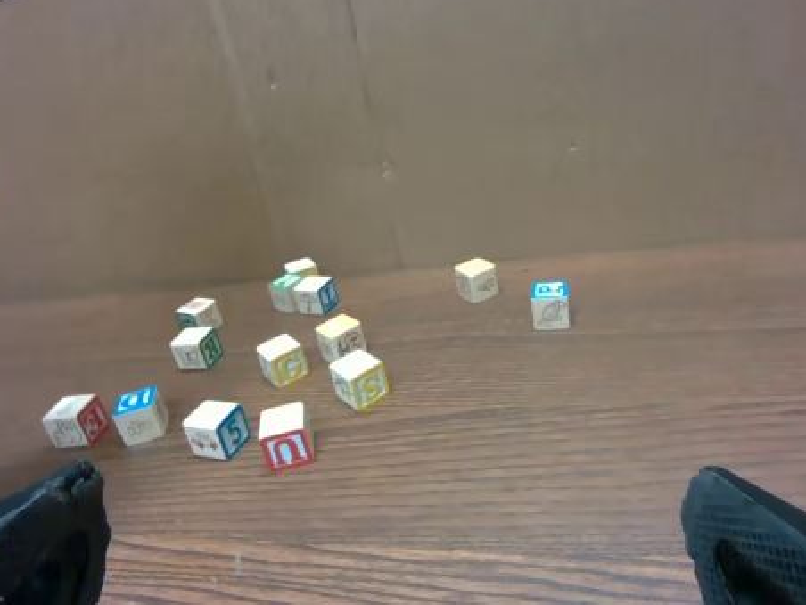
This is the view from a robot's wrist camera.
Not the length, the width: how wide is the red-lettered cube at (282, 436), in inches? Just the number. 1.3
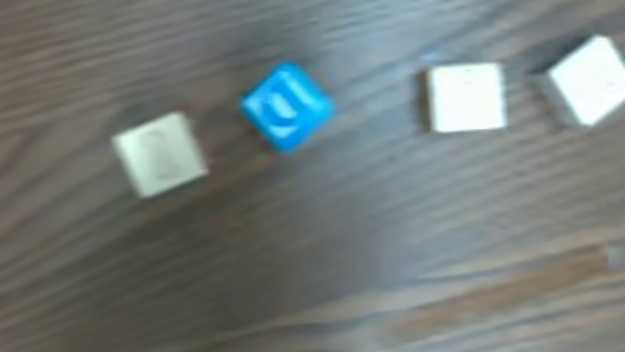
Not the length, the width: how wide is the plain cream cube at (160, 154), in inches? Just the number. 1.4
